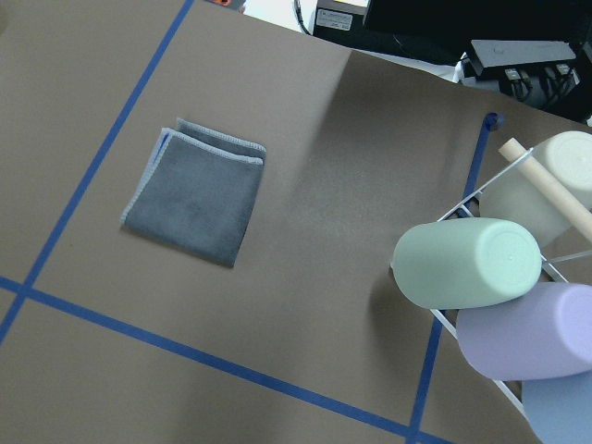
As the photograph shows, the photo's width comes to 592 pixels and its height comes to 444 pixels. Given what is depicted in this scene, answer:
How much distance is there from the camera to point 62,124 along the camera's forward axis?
0.480 meters

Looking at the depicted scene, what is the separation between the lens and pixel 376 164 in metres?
0.484

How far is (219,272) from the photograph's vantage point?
437mm

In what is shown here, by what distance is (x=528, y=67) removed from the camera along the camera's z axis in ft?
1.926

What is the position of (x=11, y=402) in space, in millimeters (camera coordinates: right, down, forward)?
(-262, 167, 390)

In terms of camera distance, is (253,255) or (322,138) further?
(322,138)

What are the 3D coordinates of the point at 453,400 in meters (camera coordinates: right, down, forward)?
(0.150, 0.173, 0.411)

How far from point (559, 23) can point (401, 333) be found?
425 mm

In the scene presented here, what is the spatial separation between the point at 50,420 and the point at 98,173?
24.5cm

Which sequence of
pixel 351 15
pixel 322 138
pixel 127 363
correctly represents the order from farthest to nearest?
1. pixel 351 15
2. pixel 322 138
3. pixel 127 363

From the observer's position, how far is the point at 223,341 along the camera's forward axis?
41.7 cm

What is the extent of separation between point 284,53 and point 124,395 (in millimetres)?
416

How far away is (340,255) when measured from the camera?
44.9cm

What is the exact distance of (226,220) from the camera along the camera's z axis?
44.2 cm

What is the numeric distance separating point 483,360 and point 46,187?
1.499 feet

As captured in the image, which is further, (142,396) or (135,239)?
(135,239)

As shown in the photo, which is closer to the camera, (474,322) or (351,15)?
(474,322)

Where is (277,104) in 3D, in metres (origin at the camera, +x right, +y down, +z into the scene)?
(-0.024, -0.137, 0.502)

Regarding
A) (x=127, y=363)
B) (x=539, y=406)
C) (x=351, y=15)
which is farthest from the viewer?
(x=351, y=15)

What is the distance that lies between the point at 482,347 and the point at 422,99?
0.990 feet

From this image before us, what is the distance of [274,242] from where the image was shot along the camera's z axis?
17.72 inches

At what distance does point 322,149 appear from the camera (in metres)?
0.487

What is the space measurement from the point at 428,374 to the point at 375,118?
11.22 inches
